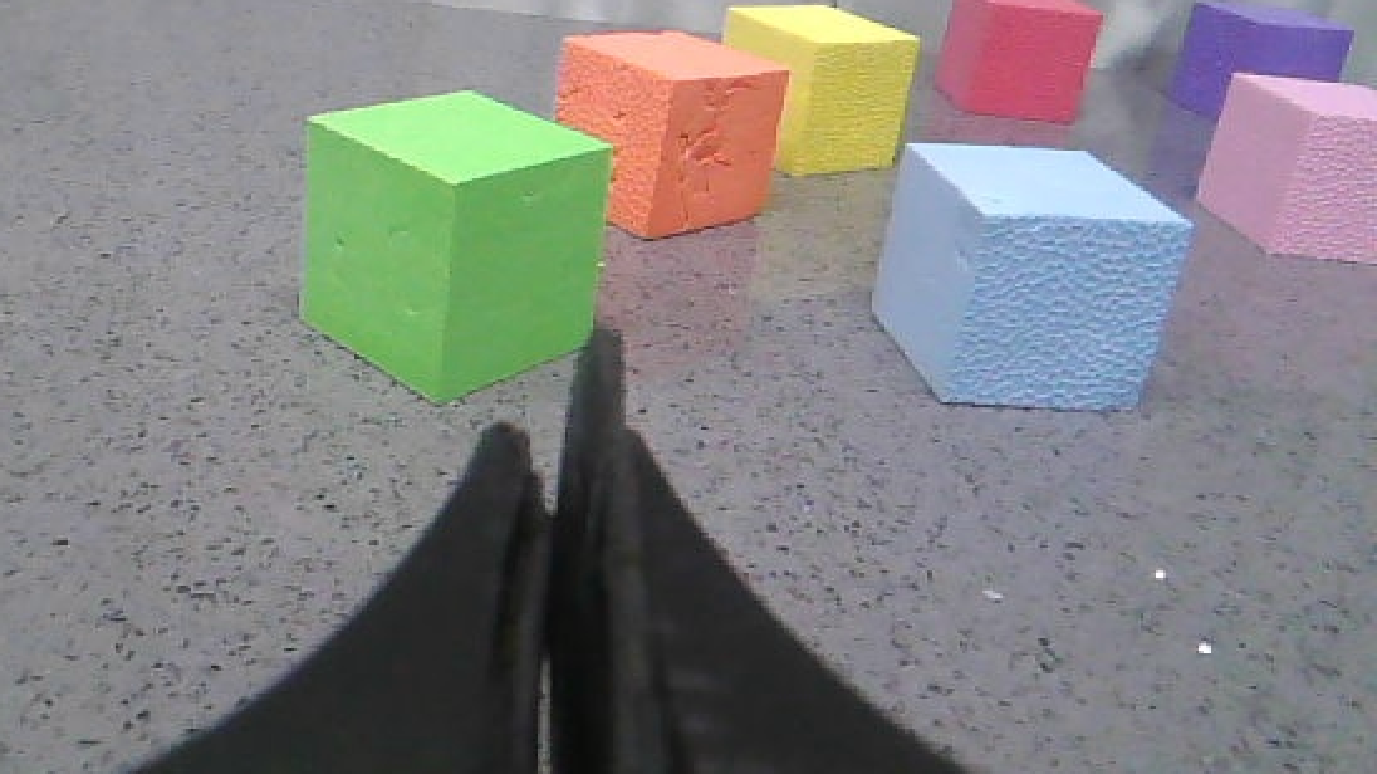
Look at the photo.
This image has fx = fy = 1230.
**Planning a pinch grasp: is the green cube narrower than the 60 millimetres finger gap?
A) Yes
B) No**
B

